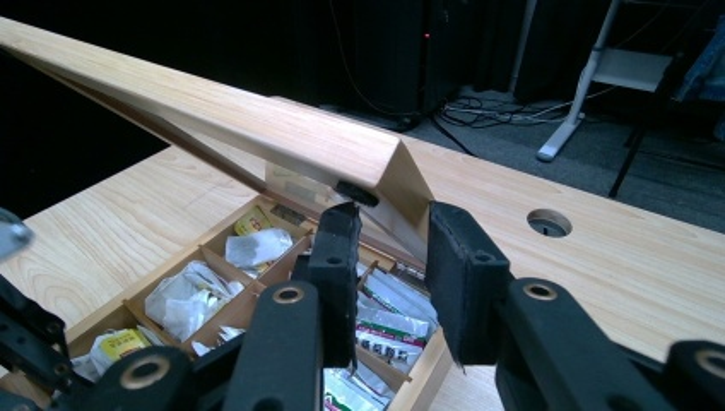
Query: point (94, 199) further than 0.7 m from cam
Answer yes or no.
Result: no
Query: Point (541, 84) or point (365, 302): which one is farther away from the camera?
Result: point (541, 84)
Query: Less than 1.5 m between the lens and point (503, 29)? Answer yes or no.
Result: no
Query: For point (542, 55) and point (536, 187), whose distance to the camera is larger?
Result: point (542, 55)
Query: Depth of point (127, 346) from the viewer (m)?
Result: 0.264 m
Query: How far is it from point (127, 346) over to point (541, 84) (m)?
Result: 2.405 m
